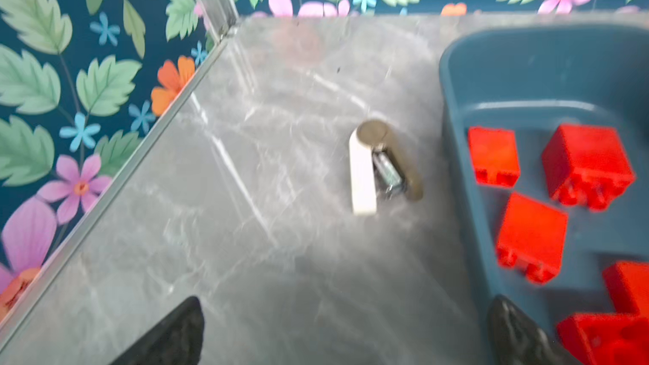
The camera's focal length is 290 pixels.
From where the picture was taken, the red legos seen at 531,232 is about 7 inches away.
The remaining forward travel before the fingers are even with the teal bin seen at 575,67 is 7 inches.
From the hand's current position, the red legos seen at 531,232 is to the right.
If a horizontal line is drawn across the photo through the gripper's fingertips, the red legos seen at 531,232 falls above it.
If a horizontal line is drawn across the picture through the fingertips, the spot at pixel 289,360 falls below it.
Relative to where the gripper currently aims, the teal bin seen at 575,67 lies 7 inches to the right and 2 inches up.
